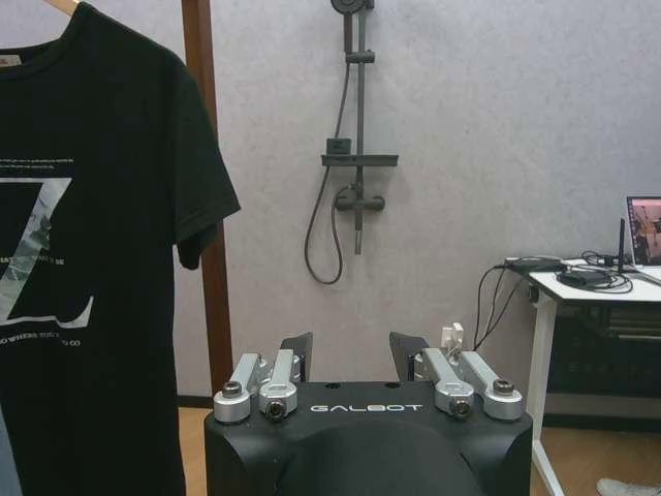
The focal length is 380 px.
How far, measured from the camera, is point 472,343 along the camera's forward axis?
158.1 cm

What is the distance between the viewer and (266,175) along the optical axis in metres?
1.532

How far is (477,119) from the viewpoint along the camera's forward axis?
141.0cm

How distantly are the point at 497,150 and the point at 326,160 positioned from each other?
0.653 meters

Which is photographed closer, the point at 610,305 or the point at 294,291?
the point at 610,305

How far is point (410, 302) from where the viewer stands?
157.7 centimetres

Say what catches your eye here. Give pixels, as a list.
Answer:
- black graphic shirt (87, 258)

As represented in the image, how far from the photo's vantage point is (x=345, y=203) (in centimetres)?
146.3

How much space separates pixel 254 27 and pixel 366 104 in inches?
20.14

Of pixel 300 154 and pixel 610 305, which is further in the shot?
pixel 300 154

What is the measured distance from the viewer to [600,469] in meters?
1.406

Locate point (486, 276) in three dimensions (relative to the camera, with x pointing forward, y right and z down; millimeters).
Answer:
(1521, 658, 132)

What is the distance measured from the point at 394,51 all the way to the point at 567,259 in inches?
39.35

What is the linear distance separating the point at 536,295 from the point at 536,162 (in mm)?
510

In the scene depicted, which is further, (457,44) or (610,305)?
(457,44)

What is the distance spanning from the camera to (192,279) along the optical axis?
1.667m

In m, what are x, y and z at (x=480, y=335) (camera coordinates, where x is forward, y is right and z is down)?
(1.581, 0.659, 0.386)

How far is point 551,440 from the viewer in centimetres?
155.6
